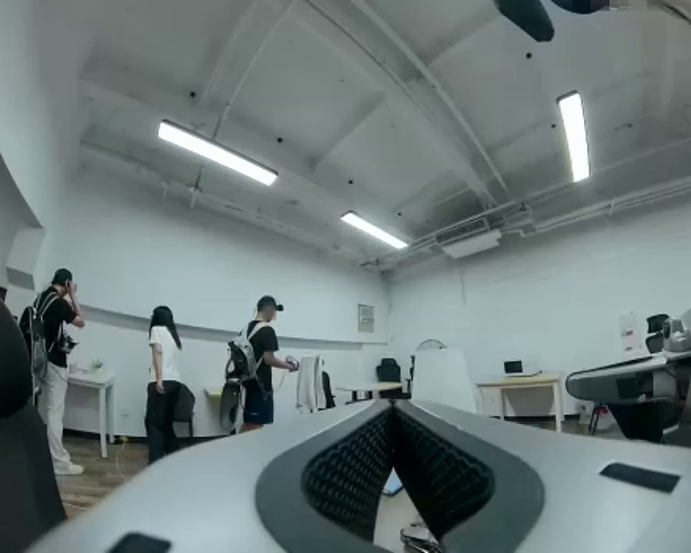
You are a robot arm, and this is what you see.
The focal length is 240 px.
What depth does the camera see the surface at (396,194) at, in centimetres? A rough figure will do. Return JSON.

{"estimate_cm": 362}

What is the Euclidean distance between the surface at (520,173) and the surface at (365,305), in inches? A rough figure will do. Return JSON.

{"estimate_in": 157}

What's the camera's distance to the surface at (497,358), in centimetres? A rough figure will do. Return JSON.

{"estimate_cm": 341}

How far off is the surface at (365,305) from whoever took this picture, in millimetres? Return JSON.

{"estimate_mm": 5221}

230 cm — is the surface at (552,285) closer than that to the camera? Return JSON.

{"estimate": false}

